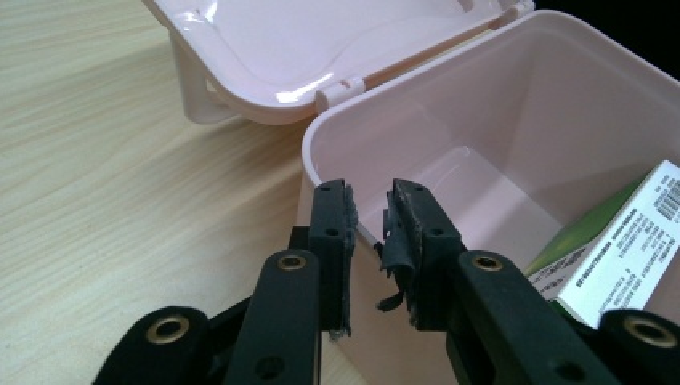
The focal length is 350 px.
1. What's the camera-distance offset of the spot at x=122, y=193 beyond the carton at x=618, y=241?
approx. 6.7 cm
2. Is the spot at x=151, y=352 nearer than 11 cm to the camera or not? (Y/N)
Y
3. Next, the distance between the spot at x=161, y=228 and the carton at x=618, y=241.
approx. 25.7 cm
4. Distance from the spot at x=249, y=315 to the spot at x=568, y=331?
approx. 5.1 cm
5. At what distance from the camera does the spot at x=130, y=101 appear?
approx. 27.6 cm
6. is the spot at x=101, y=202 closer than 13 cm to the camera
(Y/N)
N
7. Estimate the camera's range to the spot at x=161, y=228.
approx. 22.5 cm
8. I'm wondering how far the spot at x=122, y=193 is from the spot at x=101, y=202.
approx. 1.3 cm
